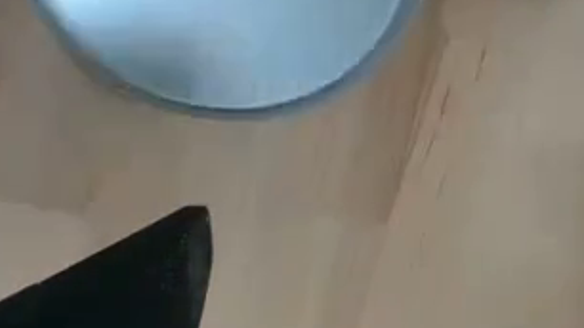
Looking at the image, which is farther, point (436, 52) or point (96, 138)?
point (436, 52)

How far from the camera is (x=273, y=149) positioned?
0.201 meters

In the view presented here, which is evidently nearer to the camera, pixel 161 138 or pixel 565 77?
pixel 161 138

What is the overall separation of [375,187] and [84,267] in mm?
138

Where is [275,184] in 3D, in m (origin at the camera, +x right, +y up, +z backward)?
(-0.004, -0.006, -0.202)

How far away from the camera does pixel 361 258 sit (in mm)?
212

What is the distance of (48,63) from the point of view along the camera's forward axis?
18.1cm

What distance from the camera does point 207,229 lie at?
10.5 centimetres

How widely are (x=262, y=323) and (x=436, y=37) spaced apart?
113mm

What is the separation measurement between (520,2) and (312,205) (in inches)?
4.31

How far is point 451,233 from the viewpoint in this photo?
22.1 cm

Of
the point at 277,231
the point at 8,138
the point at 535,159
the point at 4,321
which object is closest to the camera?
the point at 4,321

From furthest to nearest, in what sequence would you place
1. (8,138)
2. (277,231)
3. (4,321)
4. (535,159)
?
1. (535,159)
2. (277,231)
3. (8,138)
4. (4,321)

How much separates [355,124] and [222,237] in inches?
2.23

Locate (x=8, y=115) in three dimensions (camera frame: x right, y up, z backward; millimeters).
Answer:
(-77, 14, -179)

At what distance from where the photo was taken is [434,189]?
0.218 metres

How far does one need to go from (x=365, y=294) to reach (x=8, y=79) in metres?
0.128

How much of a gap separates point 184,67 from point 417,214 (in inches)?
5.31

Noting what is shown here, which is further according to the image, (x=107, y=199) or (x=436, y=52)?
(x=436, y=52)

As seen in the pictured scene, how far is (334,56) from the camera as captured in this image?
4.23 inches

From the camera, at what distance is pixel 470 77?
0.716ft

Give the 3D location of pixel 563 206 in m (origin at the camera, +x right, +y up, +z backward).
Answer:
(0.108, -0.017, -0.235)

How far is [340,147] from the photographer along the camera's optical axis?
8.15 inches
